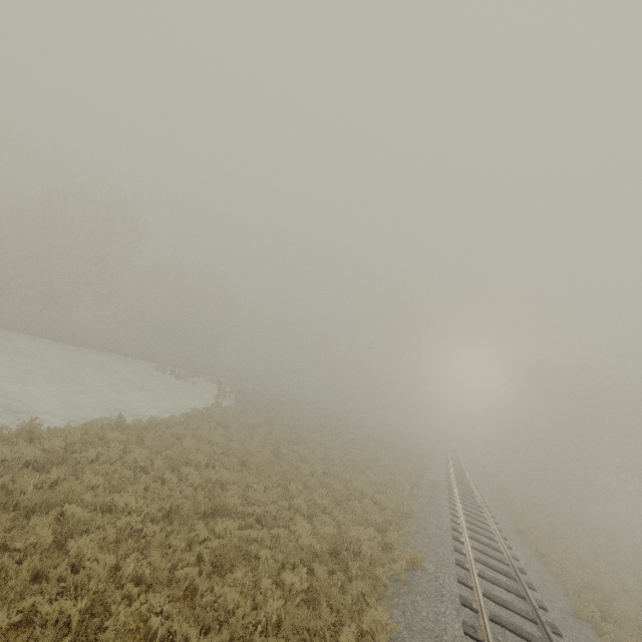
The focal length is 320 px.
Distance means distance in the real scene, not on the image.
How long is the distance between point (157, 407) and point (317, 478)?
37.7 ft

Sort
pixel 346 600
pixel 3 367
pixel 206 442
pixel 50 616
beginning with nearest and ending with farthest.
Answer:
pixel 50 616 → pixel 346 600 → pixel 206 442 → pixel 3 367

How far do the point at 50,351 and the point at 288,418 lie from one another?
19.6 m

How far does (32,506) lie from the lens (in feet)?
21.1

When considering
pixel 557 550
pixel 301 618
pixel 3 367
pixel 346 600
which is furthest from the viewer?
pixel 3 367

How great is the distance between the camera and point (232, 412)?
23141 millimetres

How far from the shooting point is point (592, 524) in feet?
94.6

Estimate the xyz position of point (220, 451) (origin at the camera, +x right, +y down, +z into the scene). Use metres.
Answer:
(-4.36, 5.66, 13.89)

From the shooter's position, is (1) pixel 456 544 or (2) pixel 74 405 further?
(2) pixel 74 405

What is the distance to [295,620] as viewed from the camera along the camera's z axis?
20.2 feet

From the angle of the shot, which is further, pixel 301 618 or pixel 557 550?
pixel 557 550

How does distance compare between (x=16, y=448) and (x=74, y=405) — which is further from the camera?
(x=74, y=405)

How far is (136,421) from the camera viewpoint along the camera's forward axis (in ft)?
45.1

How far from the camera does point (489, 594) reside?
8.90 meters

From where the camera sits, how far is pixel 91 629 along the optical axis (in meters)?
4.80

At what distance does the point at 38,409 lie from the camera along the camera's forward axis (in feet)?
43.4

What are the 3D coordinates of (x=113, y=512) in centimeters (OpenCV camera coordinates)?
(-490, 452, 759)

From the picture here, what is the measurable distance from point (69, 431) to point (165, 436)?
3.53m
